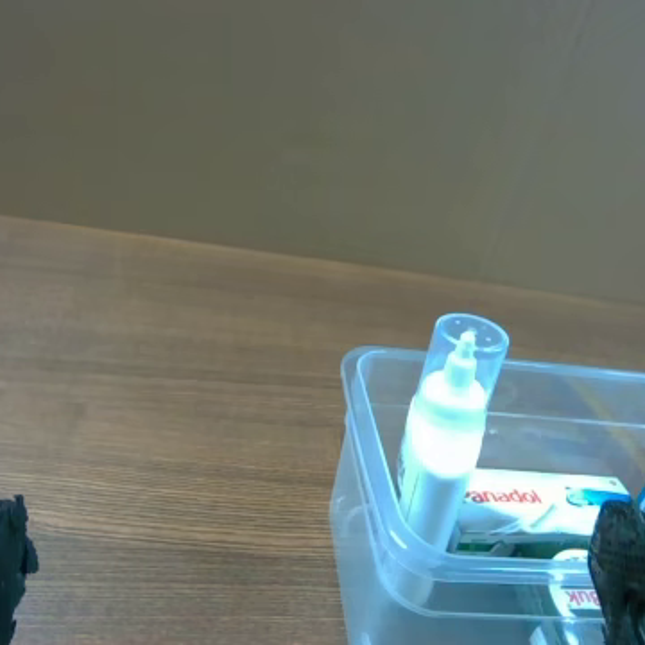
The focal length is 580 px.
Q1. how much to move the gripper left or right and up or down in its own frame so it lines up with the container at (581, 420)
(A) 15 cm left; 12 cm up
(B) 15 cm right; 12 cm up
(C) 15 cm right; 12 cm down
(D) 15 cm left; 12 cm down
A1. C

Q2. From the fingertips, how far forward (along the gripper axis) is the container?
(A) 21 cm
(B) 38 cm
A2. A

